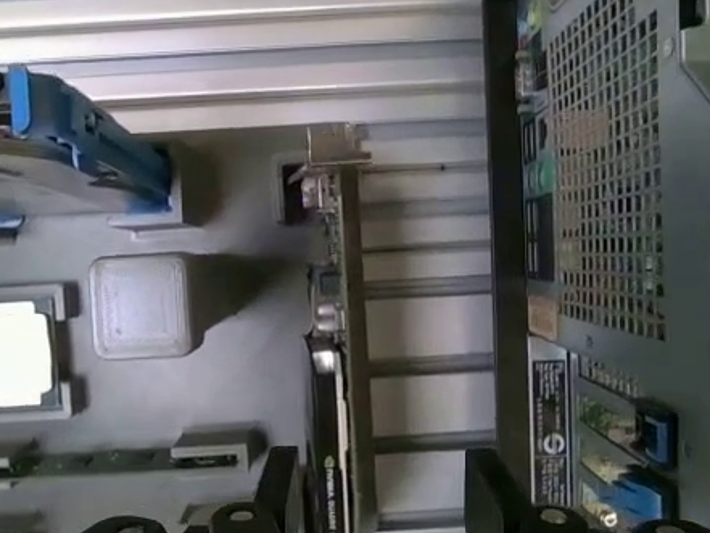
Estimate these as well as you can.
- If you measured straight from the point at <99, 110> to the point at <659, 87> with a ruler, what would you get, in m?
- 0.164 m
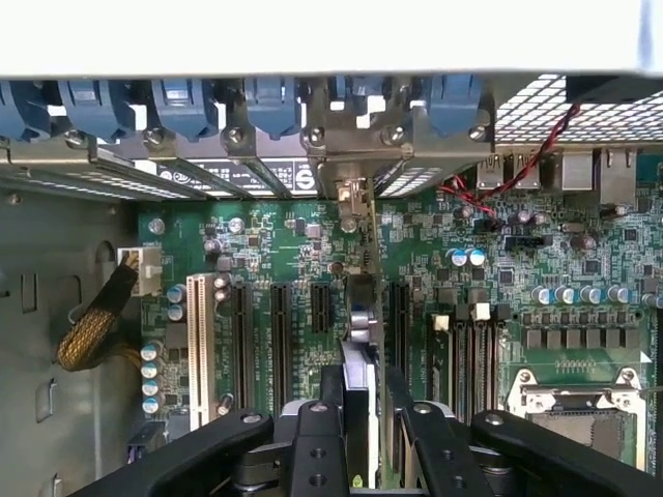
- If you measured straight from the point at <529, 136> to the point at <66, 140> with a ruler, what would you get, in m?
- 0.160 m
